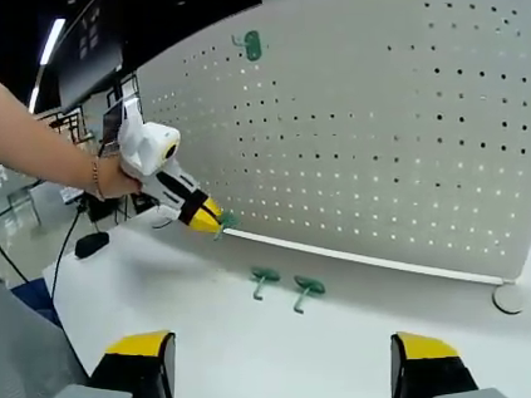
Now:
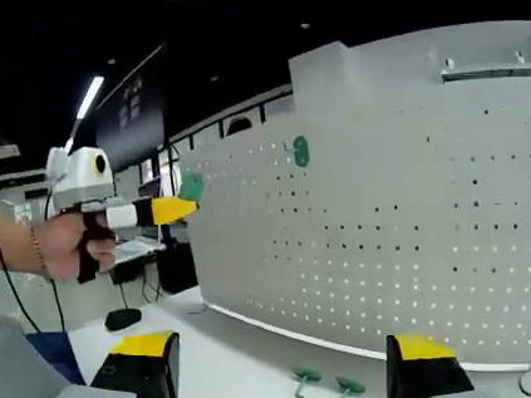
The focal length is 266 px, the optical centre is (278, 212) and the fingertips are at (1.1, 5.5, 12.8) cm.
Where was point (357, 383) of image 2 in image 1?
[317, 282]
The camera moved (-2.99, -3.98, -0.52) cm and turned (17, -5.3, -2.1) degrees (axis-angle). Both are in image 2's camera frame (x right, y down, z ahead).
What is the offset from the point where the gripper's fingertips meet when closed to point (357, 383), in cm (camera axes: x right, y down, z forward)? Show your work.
Match in image 1: (317, 282)
Lens distortion: too large to triangulate
Estimated depth ≈ 28.5 cm
Right of the camera ≈ 10.3 cm
Down from the camera ≈ 22.4 cm
From the fingertips = (right, down, depth) - fingertips = (10.3, 22.4, 28.5) - (1.1, 5.5, 12.8) = (9.2, 16.9, 15.7) cm
Between the fingers? no
